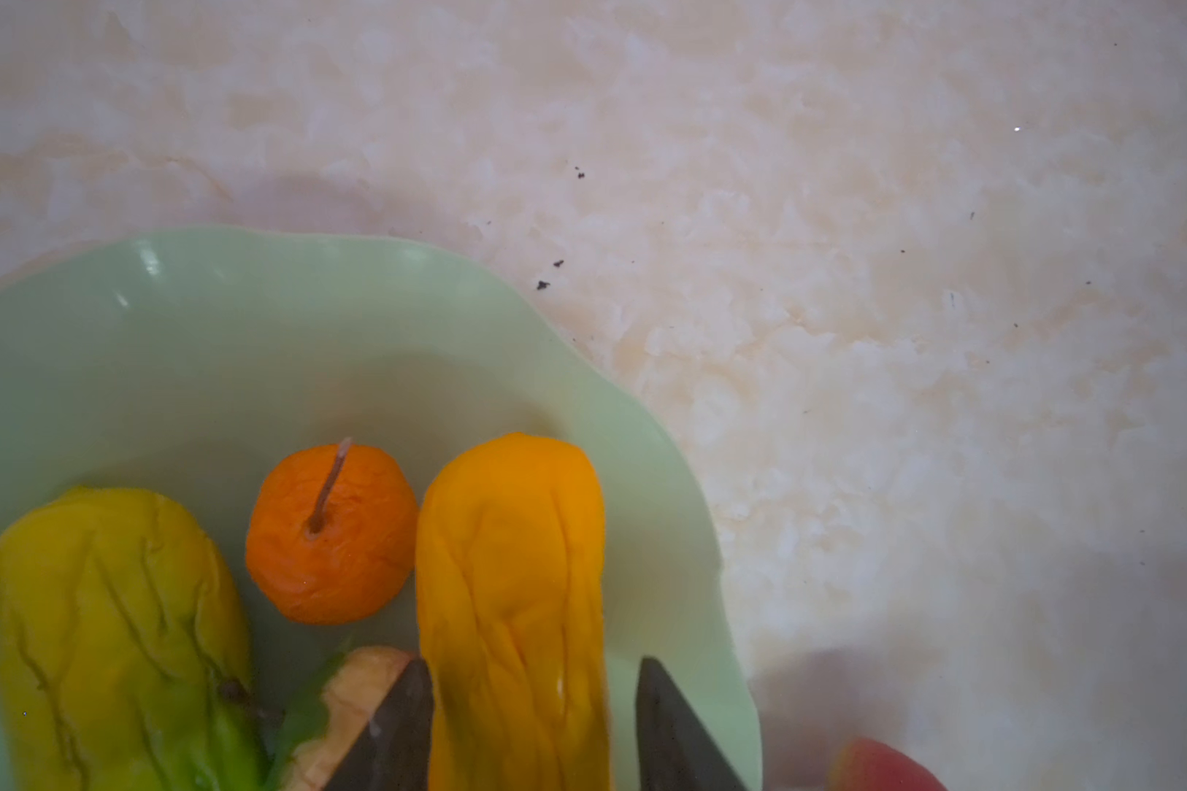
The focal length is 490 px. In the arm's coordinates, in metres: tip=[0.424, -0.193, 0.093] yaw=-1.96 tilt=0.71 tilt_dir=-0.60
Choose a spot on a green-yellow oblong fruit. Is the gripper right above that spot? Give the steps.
Green-yellow oblong fruit: at (137, 758)
Going straight down, the gripper lands at: (528, 688)
Error right in the image ≈ -0.085 m
Error up in the image ≈ -0.020 m
Image right, in the arm's axes = (cos(yaw), sin(yaw)) = (cos(-1.96), sin(-1.96)) = (-0.379, -0.925)
Image up, in the arm's axes = (-sin(yaw), cos(yaw)) = (0.925, -0.379)
Move = error right × image right + error up × image up = -0.085 × (-0.379, -0.925) + (-0.020) × (0.925, -0.379) = (0.014, 0.086) m
New position = tip + move = (0.424, -0.193) + (0.014, 0.086) = (0.438, -0.107) m
Length of the move = √(0.014² + 0.086²) = 0.087 m
Lined up (within 0.02 m)? 0.087 ≥ 0.02, so no
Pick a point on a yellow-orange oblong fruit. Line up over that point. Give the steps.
Yellow-orange oblong fruit: at (512, 530)
Going straight down, the gripper lands at: (528, 688)
Error right in the image ≈ -0.003 m
Error up in the image ≈ 0.028 m
Image right, in the arm's axes = (cos(yaw), sin(yaw)) = (cos(-1.96), sin(-1.96)) = (-0.379, -0.925)
Image up, in the arm's axes = (-sin(yaw), cos(yaw)) = (0.925, -0.379)
Move = error right × image right + error up × image up = -0.003 × (-0.379, -0.925) + 0.028 × (0.925, -0.379) = (0.027, -0.008) m
New position = tip + move = (0.424, -0.193) + (0.027, -0.008) = (0.451, -0.201) m
Length of the move = √(0.027² + (-0.008)²) = 0.028 m
Already lined up (within 0.02 m)? 0.028 ≥ 0.02, so no
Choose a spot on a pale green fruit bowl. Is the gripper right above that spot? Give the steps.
Pale green fruit bowl: at (201, 350)
Going straight down, the gripper lands at: (528, 688)
Error right in the image ≈ -0.081 m
Error up in the image ≈ 0.072 m
Image right, in the arm's axes = (cos(yaw), sin(yaw)) = (cos(-1.96), sin(-1.96)) = (-0.379, -0.925)
Image up, in the arm's axes = (-sin(yaw), cos(yaw)) = (0.925, -0.379)
Move = error right × image right + error up × image up = -0.081 × (-0.379, -0.925) + 0.072 × (0.925, -0.379) = (0.097, 0.048) m
New position = tip + move = (0.424, -0.193) + (0.097, 0.048) = (0.521, -0.145) m
Length of the move = √(0.097² + 0.048²) = 0.108 m
Lined up (within 0.02 m)? 0.108 ≥ 0.02, so no
